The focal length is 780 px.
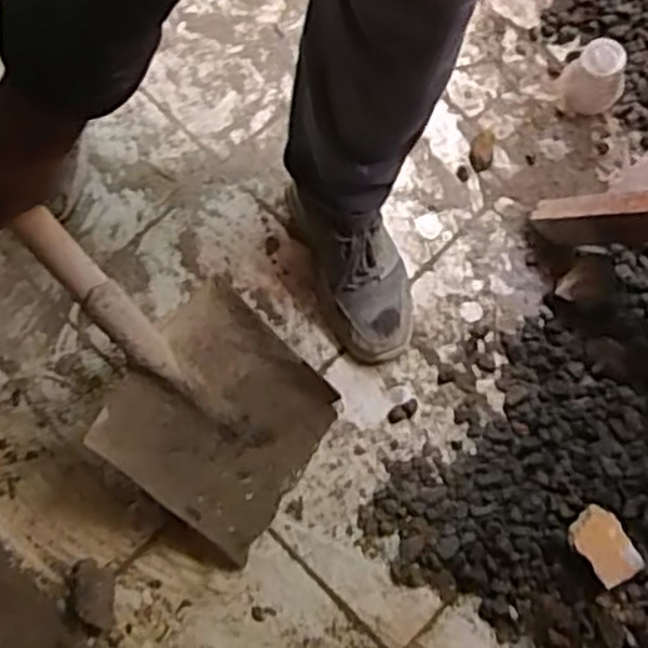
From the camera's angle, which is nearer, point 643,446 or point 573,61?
point 643,446

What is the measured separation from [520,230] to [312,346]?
320 millimetres

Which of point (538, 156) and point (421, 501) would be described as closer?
point (421, 501)

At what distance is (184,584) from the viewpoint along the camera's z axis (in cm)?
88.6

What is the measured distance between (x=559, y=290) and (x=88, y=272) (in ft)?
2.022

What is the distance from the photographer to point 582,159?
1.096 meters

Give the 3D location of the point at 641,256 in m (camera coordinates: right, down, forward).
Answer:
(0.394, -0.084, 1.021)

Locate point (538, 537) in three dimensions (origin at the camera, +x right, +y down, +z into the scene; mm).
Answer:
(241, 243, 910)

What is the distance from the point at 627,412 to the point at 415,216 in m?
0.357

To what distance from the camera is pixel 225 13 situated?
1106 mm

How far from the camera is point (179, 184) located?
1.036 m

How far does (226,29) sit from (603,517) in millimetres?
801

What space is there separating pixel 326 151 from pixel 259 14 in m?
0.396

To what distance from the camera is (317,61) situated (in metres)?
0.753

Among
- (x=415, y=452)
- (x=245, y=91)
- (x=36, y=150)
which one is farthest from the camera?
(x=245, y=91)

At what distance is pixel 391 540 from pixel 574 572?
206mm

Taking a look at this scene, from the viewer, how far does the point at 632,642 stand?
89.0 cm

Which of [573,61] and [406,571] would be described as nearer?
[406,571]

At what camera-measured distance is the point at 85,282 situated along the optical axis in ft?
2.175

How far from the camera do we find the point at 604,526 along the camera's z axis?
0.885 m

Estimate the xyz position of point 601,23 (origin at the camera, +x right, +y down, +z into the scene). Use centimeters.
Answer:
(38.4, -42.2, 114.2)

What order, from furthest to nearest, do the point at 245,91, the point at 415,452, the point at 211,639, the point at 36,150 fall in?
the point at 245,91
the point at 415,452
the point at 211,639
the point at 36,150

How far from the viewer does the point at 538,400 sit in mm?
981
